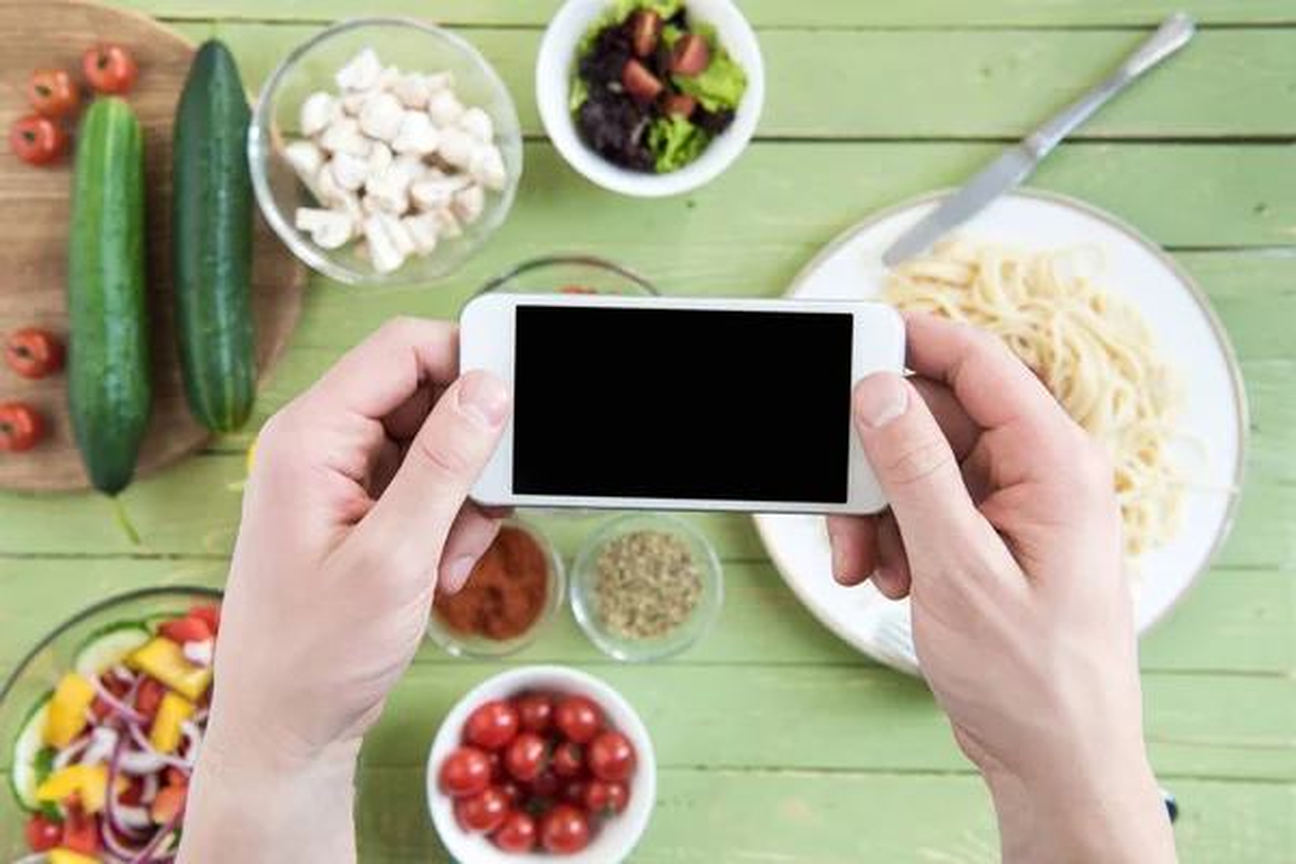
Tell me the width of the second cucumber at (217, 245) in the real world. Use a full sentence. In reality, the second cucumber at (217, 245) is 0.039 meters wide.
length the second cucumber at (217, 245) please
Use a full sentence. The longest visible dimension of the second cucumber at (217, 245) is 0.205 meters.
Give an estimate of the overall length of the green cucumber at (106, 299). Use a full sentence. The longest measurement of the green cucumber at (106, 299) is around 0.232 meters.
